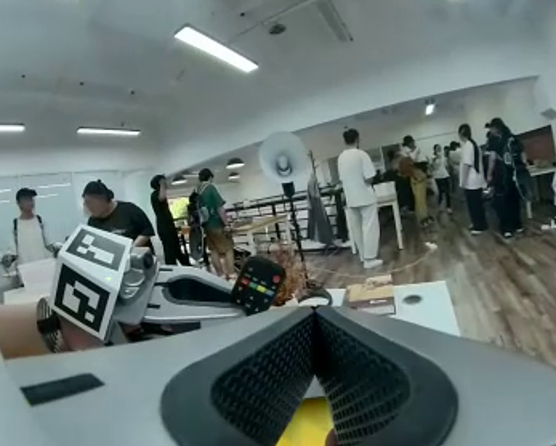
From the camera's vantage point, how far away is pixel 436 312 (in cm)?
56.7

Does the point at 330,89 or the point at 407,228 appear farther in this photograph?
the point at 407,228

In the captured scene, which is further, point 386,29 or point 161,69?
point 161,69

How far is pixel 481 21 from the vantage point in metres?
1.96

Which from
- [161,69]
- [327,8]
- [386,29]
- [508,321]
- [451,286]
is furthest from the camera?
[161,69]

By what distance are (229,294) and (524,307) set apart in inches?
83.45

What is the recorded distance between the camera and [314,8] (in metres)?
2.53

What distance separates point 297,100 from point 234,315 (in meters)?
4.18

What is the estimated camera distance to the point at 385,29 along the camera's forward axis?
9.004 ft

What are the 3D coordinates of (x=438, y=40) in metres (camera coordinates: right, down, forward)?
(2.223, -2.573, 2.404)

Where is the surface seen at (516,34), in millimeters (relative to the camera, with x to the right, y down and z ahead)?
(3208, -2531, 1740)

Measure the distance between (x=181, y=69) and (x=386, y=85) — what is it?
3.54 meters

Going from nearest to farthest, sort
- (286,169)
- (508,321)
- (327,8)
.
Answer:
1. (286,169)
2. (508,321)
3. (327,8)

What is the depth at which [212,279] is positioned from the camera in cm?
30.8

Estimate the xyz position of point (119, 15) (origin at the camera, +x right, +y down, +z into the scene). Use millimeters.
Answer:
(-2083, -2438, 2150)

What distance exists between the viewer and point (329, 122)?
3.70 metres

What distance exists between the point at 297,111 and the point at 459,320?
372.8 cm

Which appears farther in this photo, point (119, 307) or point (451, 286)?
point (451, 286)

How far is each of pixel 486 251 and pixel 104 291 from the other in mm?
3291

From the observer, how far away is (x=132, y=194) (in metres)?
5.69

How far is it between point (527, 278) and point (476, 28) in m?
3.36

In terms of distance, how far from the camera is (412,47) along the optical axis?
263.4 cm

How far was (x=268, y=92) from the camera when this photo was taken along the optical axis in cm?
404.2
